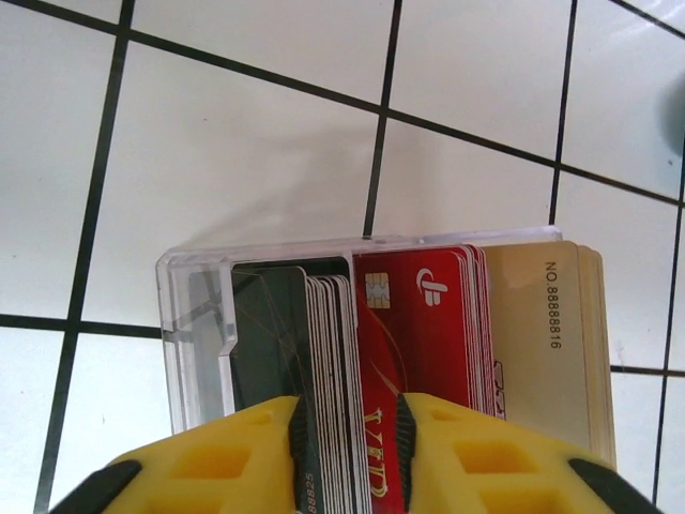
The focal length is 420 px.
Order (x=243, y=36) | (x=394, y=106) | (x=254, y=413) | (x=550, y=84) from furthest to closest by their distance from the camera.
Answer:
1. (x=550, y=84)
2. (x=394, y=106)
3. (x=243, y=36)
4. (x=254, y=413)

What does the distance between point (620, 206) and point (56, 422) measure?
27.6cm

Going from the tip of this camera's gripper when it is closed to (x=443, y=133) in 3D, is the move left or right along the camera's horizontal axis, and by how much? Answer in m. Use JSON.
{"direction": "right", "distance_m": 0.043}

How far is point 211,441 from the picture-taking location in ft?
0.23

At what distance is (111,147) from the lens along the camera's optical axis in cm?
14.1

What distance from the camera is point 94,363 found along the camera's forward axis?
0.456 feet

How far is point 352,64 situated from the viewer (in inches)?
6.81

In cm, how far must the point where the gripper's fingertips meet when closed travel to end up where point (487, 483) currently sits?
4.0

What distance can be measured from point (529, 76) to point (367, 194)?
0.11 m

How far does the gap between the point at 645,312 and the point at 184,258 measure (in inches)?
9.72

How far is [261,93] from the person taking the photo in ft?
0.52

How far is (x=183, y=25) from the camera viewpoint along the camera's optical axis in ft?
0.49

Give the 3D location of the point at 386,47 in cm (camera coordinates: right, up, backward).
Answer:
(1.9, 9.1, -17.9)

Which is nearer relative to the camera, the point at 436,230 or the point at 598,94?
the point at 436,230

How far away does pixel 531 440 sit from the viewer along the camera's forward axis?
68 millimetres

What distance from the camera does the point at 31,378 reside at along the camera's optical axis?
5.22 inches

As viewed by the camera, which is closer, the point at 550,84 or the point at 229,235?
the point at 229,235

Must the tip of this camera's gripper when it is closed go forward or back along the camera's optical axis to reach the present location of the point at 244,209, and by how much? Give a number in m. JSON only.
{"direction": "forward", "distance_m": 0.064}

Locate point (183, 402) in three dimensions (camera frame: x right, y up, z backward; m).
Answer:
(-0.056, -0.050, -0.149)

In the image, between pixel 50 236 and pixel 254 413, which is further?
pixel 50 236

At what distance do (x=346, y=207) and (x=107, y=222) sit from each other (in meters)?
0.09

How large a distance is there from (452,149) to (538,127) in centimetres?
5.4

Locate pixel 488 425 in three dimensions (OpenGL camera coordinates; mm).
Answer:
(26, -29, -74)

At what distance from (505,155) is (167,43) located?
0.15 meters

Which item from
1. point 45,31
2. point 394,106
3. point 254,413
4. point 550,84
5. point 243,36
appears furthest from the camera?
point 550,84

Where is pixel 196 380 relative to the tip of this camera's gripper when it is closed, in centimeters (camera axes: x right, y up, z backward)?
(-5.4, -0.8, -5.8)

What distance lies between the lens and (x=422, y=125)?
185mm
